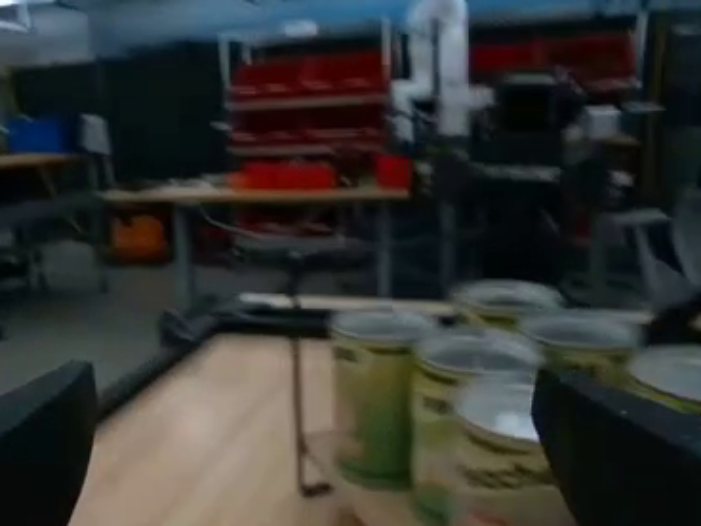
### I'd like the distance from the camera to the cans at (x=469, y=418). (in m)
0.265

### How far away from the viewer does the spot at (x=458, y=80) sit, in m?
2.711

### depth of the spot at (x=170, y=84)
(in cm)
472.4

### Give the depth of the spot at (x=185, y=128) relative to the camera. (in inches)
185.6

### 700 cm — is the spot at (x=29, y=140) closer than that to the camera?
yep

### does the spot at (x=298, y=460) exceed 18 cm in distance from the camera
yep

